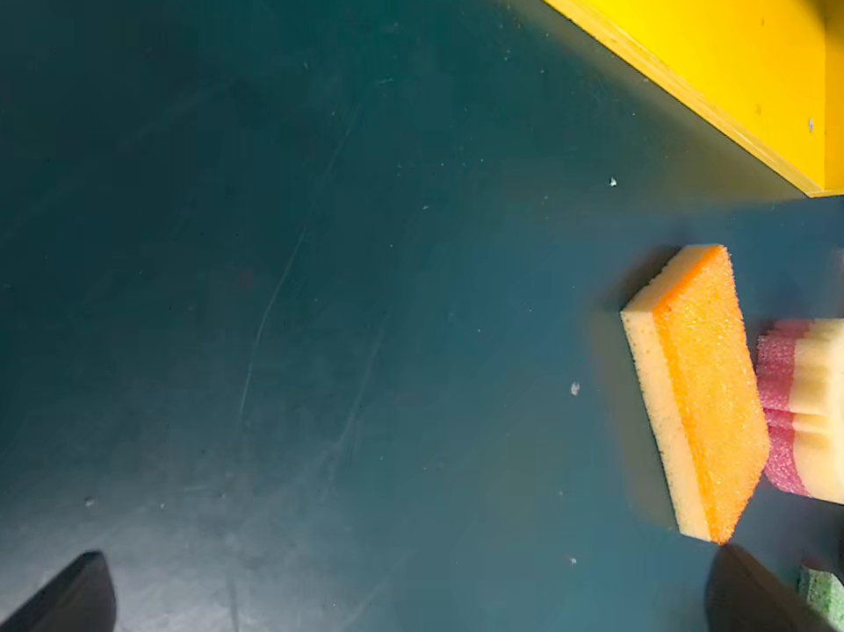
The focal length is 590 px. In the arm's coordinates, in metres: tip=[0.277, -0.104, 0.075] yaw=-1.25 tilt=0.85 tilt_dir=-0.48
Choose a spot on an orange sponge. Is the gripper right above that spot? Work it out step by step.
Orange sponge: pixel (681, 320)
Where the gripper would land: (225, 481)
Gap right in the picture ≈ 0.197 m
Gap up in the picture ≈ 0.031 m
Picture right, in the arm's axes = (cos(yaw), sin(yaw)) = (cos(-1.25), sin(-1.25)) = (0.315, -0.949)
Picture up, in the arm's axes = (-sin(yaw), cos(yaw)) = (0.949, 0.315)
Move = gap right × picture right + gap up × picture up = 0.197 × (0.315, -0.949) + 0.031 × (0.949, 0.315) = (0.091, -0.177) m
New position = tip + move = (0.277, -0.104) + (0.091, -0.177) = (0.368, -0.281) m
Length of the move = √(0.091² + (-0.177)²) = 0.199 m
Lined up (within 0.02 m)? 0.199 ≥ 0.02, so no
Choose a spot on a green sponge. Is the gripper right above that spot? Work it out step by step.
Green sponge: pixel (828, 587)
Where the gripper would land: (225, 481)
Gap right in the picture ≈ 0.397 m
Gap up in the picture ≈ -0.132 m
Picture right, in the arm's axes = (cos(yaw), sin(yaw)) = (cos(-1.25), sin(-1.25)) = (0.315, -0.949)
Picture up, in the arm's axes = (-sin(yaw), cos(yaw)) = (0.949, 0.315)
Move = gap right × picture right + gap up × picture up = 0.397 × (0.315, -0.949) + (-0.132) × (0.949, 0.315) = (0.000, -0.418) m
New position = tip + move = (0.277, -0.104) + (0.000, -0.418) = (0.277, -0.522) m
Length of the move = √(0.000² + (-0.418)²) = 0.418 m
Lined up (within 0.02 m)? 0.418 ≥ 0.02, so no
